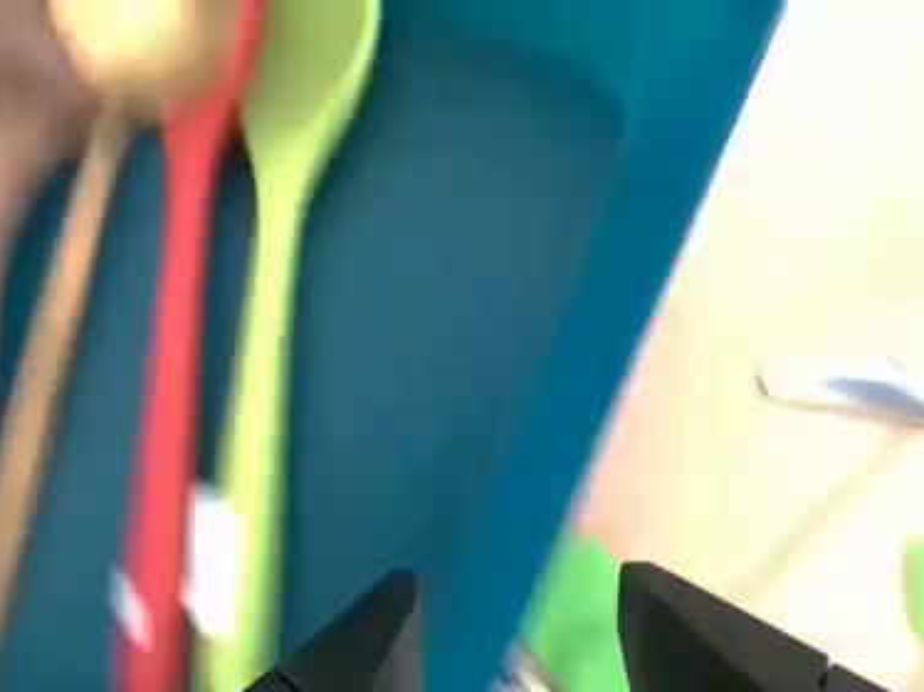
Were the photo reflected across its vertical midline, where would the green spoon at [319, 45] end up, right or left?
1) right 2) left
1)
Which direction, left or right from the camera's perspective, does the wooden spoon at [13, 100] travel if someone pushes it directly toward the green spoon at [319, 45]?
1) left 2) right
2)
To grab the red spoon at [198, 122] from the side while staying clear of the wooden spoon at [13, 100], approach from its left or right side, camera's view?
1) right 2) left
1)
